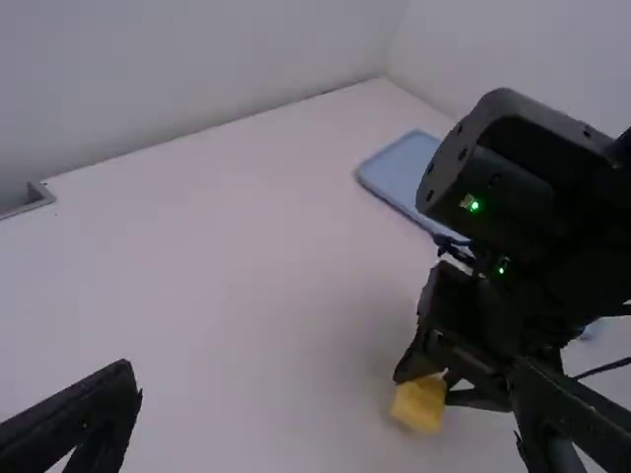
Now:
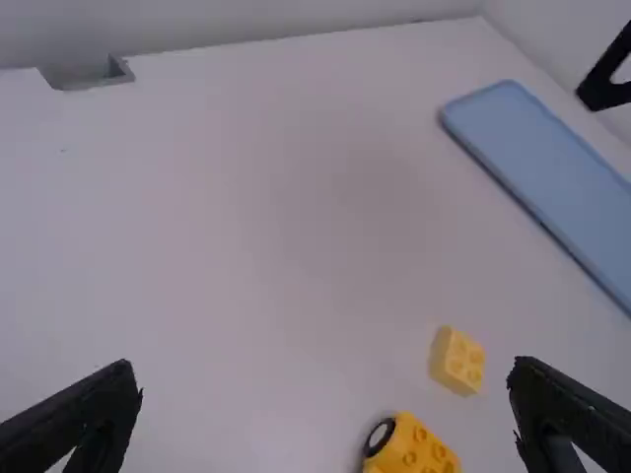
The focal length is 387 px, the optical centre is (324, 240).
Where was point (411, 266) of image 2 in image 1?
[349, 326]
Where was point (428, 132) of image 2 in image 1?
[348, 193]
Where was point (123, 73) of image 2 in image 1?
[43, 196]
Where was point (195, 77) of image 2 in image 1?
[117, 186]
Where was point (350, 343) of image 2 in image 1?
[299, 417]
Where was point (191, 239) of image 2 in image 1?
[128, 349]
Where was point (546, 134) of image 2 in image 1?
hidden
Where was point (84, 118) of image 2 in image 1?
[5, 249]
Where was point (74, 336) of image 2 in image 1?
out of view
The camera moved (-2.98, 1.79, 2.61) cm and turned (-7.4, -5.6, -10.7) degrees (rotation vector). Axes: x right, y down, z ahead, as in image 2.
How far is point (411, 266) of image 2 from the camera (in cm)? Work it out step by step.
Same point in image 1: (349, 326)
Lens distortion: small
Corrected for the turn = (349, 326) rotated by (7.4, 5.6, 10.7) degrees = (375, 282)
Parallax in x = 375 - 411 = -36 px
Pixels from centre = 375 - 324 = 51 px
Depth = (focal length · move right - pixels from centre · move ahead) / parallax = (387 · (-2.98) - 51 · 2.61) / (-36) = (-1153.26 - 133.11) / (-36) = -1286.37 / (-36) = 35.7 cm
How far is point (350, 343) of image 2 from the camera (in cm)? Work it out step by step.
Same point in image 1: (299, 417)
Lens distortion: small
Corrected for the turn = (299, 417) rotated by (7.4, 5.6, 10.7) degrees = (311, 355)
Parallax in x = 311 - 350 = -39 px
Pixels from centre = 311 - 324 = -13 px
Depth = (focal length · move right - pixels from centre · move ahead) / parallax = (387 · (-2.98) - (-13) · 2.61) / (-39) = (-1153.26 - (-33.93)) / (-39) = -1119.33 / (-39) = 28.7 cm
